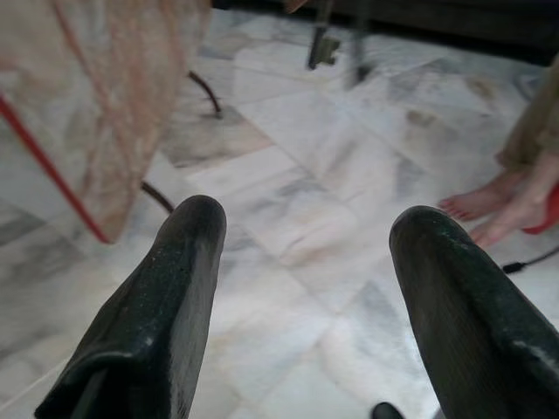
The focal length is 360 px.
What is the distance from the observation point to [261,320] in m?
0.799

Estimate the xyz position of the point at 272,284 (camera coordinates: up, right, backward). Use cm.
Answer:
(-18.2, -2.3, -85.5)

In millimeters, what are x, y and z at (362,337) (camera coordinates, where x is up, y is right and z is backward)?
(-292, 184, -800)

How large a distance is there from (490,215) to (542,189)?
178 millimetres

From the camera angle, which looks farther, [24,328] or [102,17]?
[24,328]

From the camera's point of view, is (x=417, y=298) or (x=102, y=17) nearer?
(x=417, y=298)

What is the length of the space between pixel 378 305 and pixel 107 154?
66.7 centimetres

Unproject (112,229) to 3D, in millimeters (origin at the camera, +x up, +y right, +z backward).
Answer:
(-35, -293, -610)

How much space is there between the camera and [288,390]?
0.721m

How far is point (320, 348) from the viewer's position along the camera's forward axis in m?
0.776

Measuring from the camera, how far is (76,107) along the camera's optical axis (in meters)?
0.483

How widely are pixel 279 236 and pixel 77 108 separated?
567 millimetres

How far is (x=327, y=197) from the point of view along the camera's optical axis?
40.32 inches

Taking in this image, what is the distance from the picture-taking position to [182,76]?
889 mm

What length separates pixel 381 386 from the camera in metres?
0.742

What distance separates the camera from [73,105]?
47.6 centimetres

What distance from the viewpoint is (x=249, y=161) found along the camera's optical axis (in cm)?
108.3

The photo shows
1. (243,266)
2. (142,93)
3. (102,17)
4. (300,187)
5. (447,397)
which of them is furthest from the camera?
(300,187)

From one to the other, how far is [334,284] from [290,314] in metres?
0.138

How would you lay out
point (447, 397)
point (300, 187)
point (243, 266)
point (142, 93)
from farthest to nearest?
point (300, 187), point (243, 266), point (142, 93), point (447, 397)

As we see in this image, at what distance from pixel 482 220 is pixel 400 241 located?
1.068 m

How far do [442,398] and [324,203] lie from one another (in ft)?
3.090

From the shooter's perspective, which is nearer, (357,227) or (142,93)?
(142,93)
